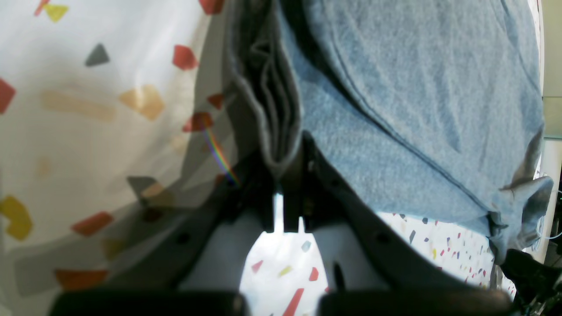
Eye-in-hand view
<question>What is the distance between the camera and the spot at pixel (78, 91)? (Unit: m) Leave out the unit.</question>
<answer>0.072</answer>
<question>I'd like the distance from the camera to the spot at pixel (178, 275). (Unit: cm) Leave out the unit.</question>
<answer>5.4</answer>
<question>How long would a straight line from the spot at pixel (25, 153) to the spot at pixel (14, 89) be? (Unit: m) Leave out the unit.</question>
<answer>0.018</answer>
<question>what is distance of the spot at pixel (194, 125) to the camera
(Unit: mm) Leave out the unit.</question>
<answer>99</answer>
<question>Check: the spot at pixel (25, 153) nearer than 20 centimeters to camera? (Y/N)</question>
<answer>Y.</answer>
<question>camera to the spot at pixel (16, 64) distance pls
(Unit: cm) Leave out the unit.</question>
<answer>6.4</answer>
